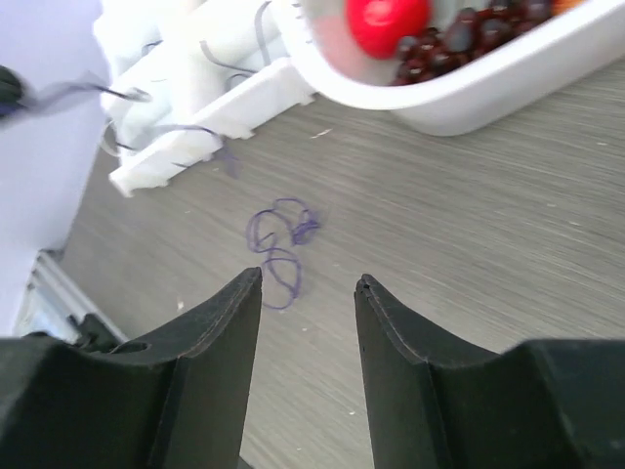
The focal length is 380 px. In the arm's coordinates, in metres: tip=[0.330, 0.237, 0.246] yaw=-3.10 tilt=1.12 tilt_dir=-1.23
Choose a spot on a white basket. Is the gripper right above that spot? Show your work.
White basket: at (580, 41)
Where the gripper would land: (442, 291)
Gap right in the image ~ 0.109 m
Gap up in the image ~ 0.134 m
Image right, in the arm's axes = (cos(yaw), sin(yaw)) = (cos(-3.10), sin(-3.10)) = (-0.999, -0.042)
Image up, in the arm's axes = (-sin(yaw), cos(yaw)) = (0.042, -0.999)
Move = gap right * image right + gap up * image up = 0.109 * (-0.999, -0.042) + 0.134 * (0.042, -0.999) = (-0.103, -0.138) m
Goal = tip + move = (0.330, 0.237) + (-0.103, -0.138) = (0.227, 0.099) m
Distance to move = sqrt((-0.103)**2 + (-0.138)**2) = 0.172 m
Lined up (within 0.02 m)? 0.172 >= 0.02, so no
